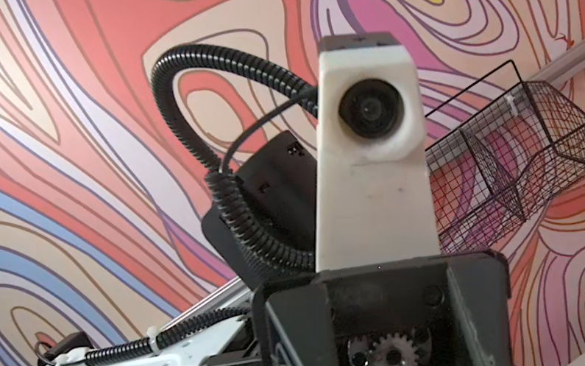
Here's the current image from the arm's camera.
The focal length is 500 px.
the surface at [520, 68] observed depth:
690 mm.
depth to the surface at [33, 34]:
737 mm.
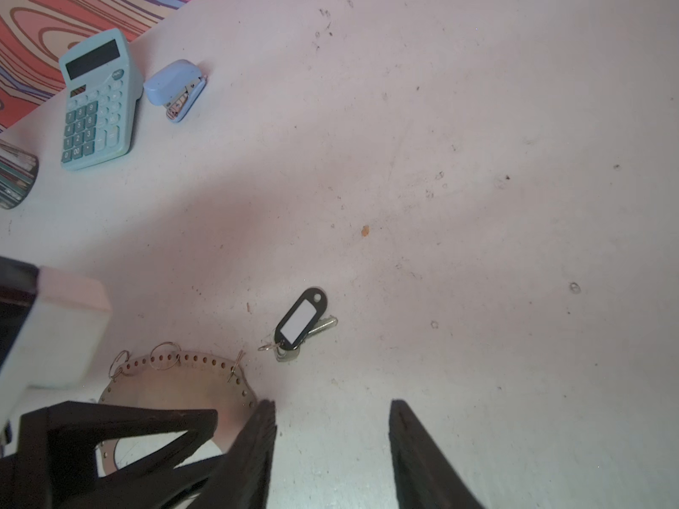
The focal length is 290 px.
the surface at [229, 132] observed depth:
294 mm.
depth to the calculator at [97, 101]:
352 mm.
